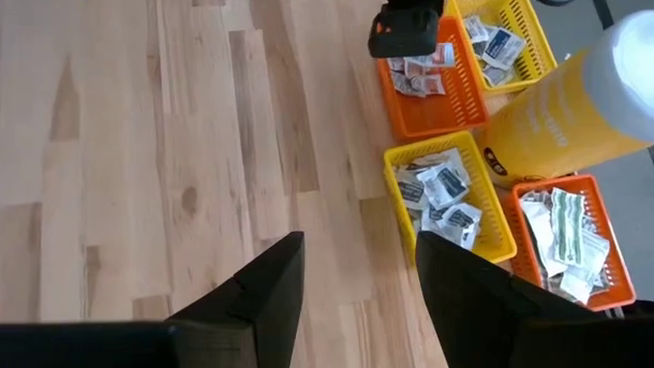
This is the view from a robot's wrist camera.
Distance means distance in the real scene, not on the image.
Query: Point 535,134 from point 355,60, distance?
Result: Close to 24.6 cm.
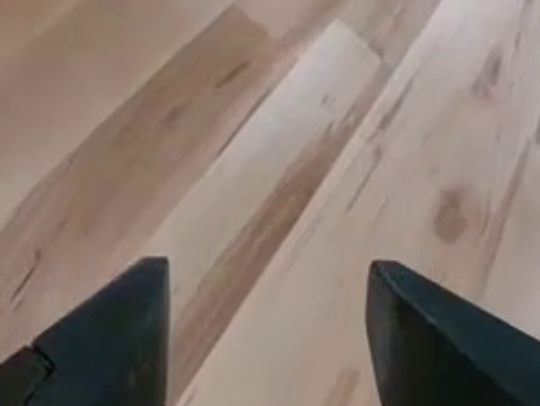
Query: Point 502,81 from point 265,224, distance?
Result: Close to 22.2 cm.
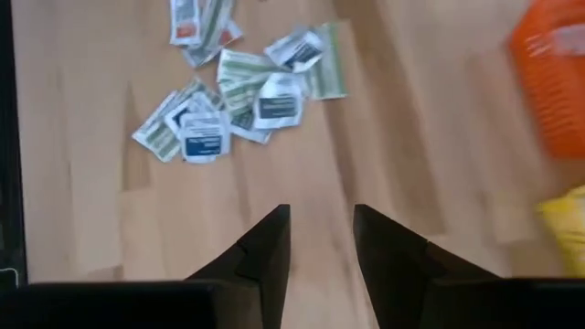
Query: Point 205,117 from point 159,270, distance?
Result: Close to 15.4 cm.
